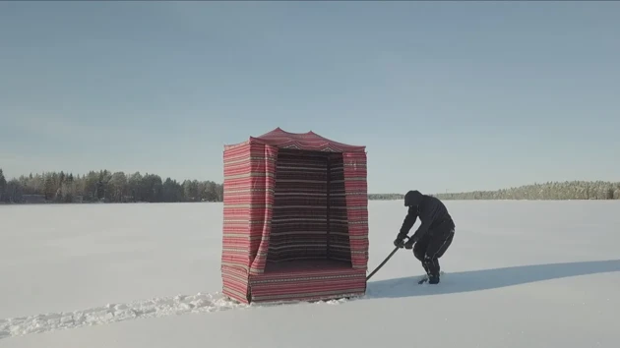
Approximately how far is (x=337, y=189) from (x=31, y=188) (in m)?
72.5

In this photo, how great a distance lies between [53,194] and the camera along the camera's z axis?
6384cm

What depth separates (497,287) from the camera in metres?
6.21

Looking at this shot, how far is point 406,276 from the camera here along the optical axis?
736cm

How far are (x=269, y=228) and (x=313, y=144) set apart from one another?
1091 mm

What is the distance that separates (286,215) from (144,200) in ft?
217

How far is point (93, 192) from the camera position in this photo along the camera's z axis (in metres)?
66.9

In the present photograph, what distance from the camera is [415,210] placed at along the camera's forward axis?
258 inches

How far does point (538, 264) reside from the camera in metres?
8.41

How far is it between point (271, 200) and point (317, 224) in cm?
202

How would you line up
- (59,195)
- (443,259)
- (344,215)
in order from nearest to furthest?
1. (344,215)
2. (443,259)
3. (59,195)

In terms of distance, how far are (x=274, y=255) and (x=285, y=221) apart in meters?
0.50

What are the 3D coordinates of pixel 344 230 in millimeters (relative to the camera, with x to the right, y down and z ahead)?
(492, 797, 6898)

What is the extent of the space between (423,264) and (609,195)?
5208 centimetres

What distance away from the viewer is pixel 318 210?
23.5ft

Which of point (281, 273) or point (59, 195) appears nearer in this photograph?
point (281, 273)

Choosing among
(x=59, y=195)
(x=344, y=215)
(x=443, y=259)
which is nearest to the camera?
(x=344, y=215)

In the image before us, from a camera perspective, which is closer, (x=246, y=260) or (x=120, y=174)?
(x=246, y=260)

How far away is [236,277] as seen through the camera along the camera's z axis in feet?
18.2

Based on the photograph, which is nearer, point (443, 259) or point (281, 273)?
point (281, 273)

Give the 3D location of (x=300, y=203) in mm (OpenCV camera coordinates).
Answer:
(-135, 418, 7055)

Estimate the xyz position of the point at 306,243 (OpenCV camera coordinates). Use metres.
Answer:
(-0.05, 1.02, 7.18)

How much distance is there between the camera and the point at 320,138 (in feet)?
19.4
